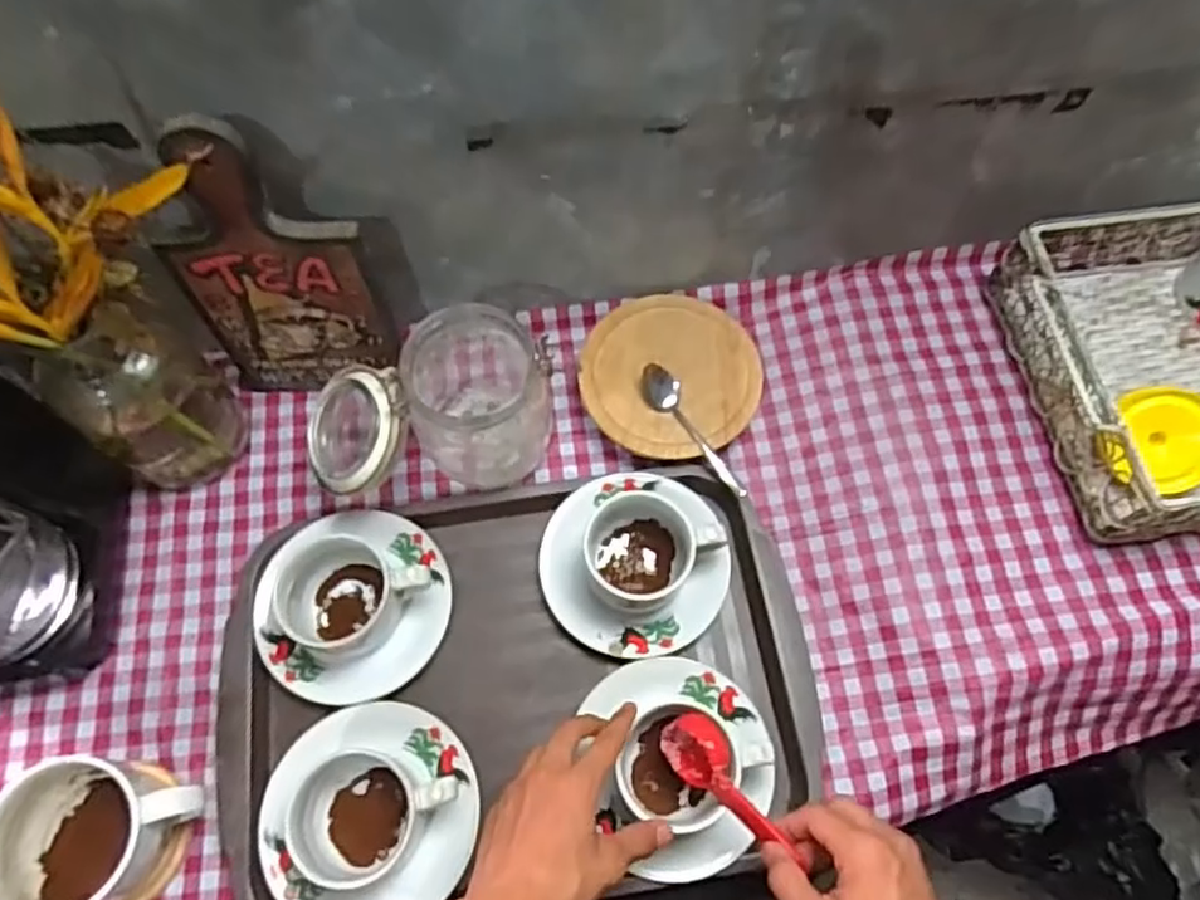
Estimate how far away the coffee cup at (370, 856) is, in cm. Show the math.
Edges: (299, 786), (471, 786)
True size across the line of sight ≈ 11.7 cm
Apparent size = 471 − 299 = 172 px
Focal length ≈ 790 px
Distance = focal length × true size / apparent size = 790 × 11.7 / 172 = 53.7 cm
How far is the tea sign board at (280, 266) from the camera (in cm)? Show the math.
Edges: (176, 116), (343, 366)
True size across the line of sight ≈ 21.9 cm
Apparent size = √((343 − 176)² + (366 − 116)²) = 301 px
Distance = focal length × true size / apparent size = 790 × 21.9 / 301 = 57.5 cm
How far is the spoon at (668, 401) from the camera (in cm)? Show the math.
Edges: (640, 379), (746, 492)
True size across the line of sight ≈ 12.5 cm
Apparent size = √((746 − 640)² + (492 − 379)²) = 155 px
Distance = focal length × true size / apparent size = 790 × 12.5 / 155 = 63.7 cm
